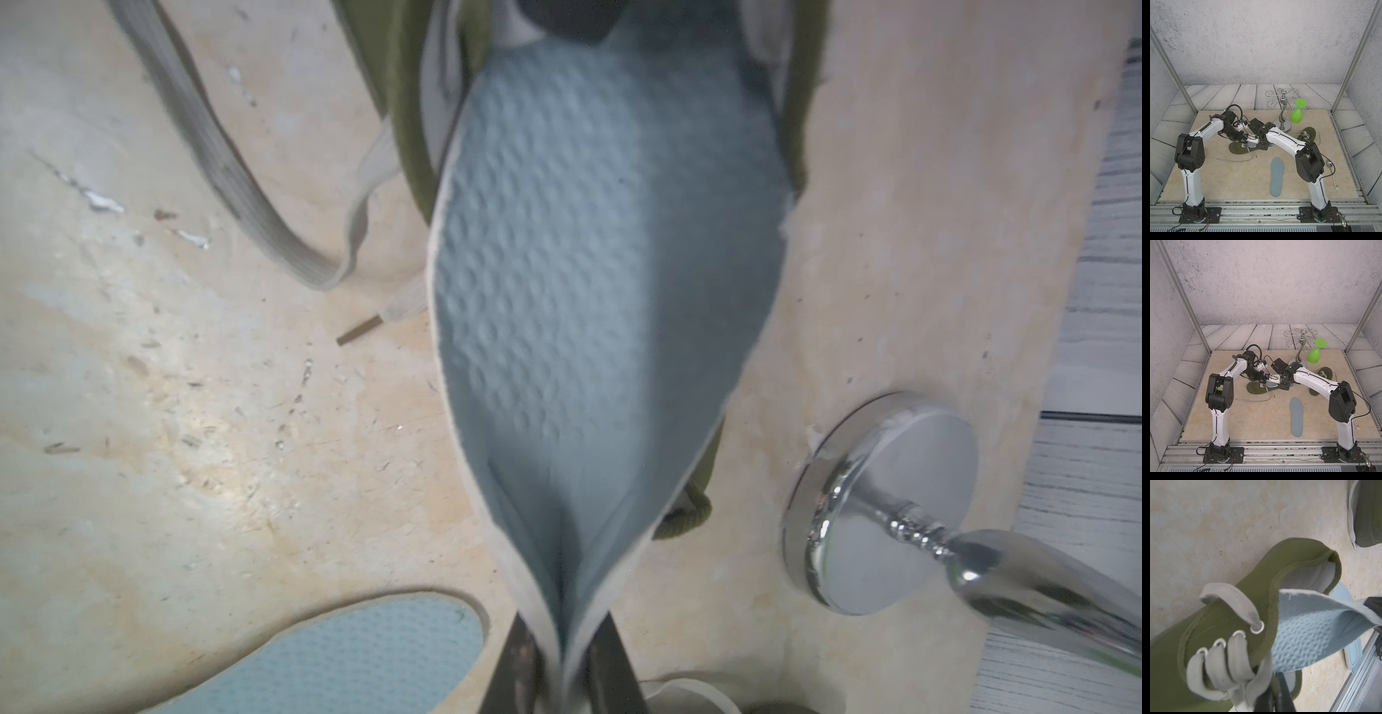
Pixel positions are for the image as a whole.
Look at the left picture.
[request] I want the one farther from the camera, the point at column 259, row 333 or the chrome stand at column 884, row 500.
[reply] The chrome stand at column 884, row 500.
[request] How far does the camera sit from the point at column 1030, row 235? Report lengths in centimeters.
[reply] 25.5 cm.
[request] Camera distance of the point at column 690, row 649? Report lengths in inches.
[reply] 10.3 in.
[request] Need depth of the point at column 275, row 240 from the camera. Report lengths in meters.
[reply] 0.135 m.
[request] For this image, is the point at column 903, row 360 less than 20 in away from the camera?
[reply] Yes.
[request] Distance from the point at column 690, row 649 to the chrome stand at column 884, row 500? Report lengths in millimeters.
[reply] 150 mm.
